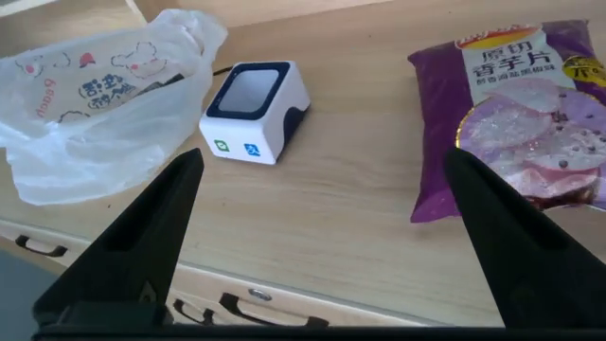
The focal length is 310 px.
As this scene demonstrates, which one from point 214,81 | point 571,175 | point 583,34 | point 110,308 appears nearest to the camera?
point 110,308

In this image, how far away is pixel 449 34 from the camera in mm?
424

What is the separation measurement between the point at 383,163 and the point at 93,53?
1.717 ft

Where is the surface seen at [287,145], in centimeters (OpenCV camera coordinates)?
(-1.9, -2.8, 37.0)

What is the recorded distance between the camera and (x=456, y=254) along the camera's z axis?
24.0 cm

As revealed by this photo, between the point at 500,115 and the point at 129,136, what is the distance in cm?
38.5

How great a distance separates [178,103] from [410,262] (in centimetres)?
34.0

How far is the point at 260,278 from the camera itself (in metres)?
0.273

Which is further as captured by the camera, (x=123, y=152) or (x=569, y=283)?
(x=123, y=152)

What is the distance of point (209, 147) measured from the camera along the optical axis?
0.411 metres

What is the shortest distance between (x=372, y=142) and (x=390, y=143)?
19 millimetres

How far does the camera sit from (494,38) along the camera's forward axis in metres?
0.292

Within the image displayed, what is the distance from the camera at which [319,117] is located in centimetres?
38.6

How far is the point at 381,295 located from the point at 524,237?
0.176m

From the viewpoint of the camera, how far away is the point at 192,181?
0.111 metres

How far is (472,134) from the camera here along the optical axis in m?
0.237

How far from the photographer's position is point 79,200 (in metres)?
0.400

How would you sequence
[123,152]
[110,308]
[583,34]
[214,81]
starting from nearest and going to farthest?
1. [110,308]
2. [583,34]
3. [123,152]
4. [214,81]

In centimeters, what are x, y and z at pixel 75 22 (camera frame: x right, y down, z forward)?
(-59.3, -38.2, 80.5)

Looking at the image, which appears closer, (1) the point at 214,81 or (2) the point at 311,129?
(2) the point at 311,129

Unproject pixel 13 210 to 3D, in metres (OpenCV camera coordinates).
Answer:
(-0.440, 0.063, 0.471)

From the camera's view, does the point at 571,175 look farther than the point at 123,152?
No

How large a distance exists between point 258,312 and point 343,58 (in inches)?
14.13
